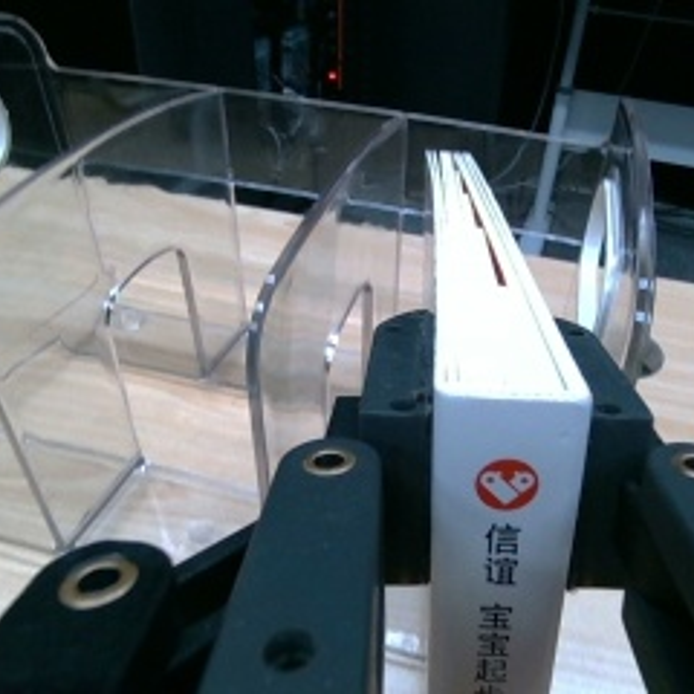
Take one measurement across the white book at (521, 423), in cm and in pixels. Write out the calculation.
Physical size ≈ 1.8 cm
Endpoints: (435, 423), (588, 423)
Size in pixels = 588 - 435 = 153 px
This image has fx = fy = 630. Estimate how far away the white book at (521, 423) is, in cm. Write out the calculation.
Depth = focal length × physical size / size in pixels = 630 × 1.8 / 153 = 7.4 cm
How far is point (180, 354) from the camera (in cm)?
31.0
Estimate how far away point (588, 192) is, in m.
0.234
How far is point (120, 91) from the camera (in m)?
0.258
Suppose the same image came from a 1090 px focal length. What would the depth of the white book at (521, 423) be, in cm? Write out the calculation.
Depth = focal length × physical size / size in pixels = 1090 × 1.8 / 153 = 12.8 cm
